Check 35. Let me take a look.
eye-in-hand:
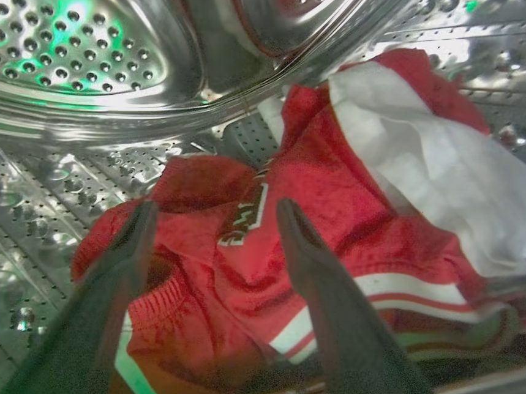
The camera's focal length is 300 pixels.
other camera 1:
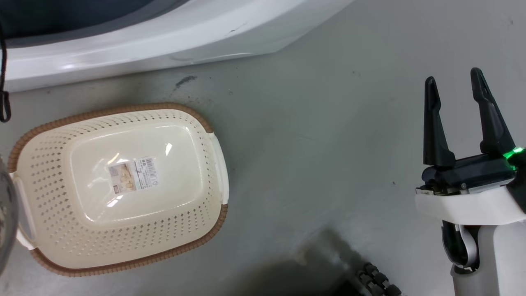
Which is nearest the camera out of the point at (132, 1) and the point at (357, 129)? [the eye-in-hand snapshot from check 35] The point at (357, 129)
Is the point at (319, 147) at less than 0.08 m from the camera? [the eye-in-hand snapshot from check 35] No
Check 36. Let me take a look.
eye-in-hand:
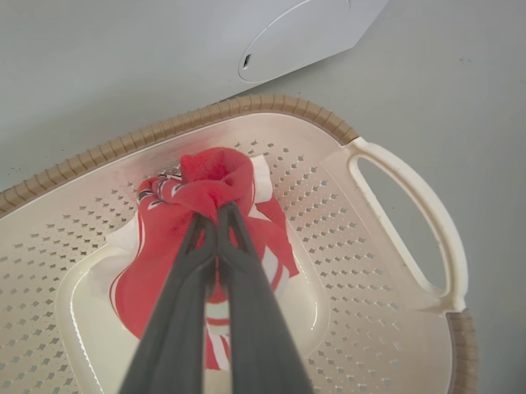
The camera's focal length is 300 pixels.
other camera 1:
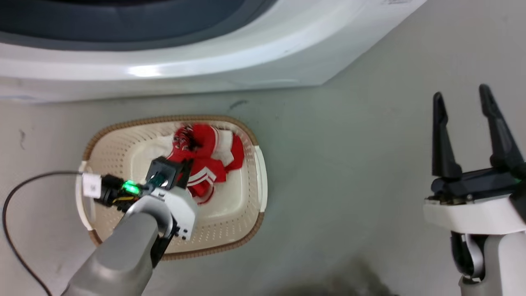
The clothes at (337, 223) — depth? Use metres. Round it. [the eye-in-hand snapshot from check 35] Approximately 0.16 m
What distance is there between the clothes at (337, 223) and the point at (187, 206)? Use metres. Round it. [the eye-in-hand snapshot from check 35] Approximately 0.09 m
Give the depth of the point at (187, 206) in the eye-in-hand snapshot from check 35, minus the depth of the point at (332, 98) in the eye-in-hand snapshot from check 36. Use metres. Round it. -0.18 m
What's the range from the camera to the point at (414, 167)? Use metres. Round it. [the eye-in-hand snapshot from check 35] Approximately 0.16 m
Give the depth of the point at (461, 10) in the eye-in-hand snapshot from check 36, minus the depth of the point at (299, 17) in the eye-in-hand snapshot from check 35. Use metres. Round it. 0.14 m
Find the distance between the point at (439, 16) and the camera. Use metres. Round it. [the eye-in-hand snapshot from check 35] Approximately 0.26 m
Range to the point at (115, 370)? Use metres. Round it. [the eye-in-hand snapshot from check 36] Approximately 0.27 m
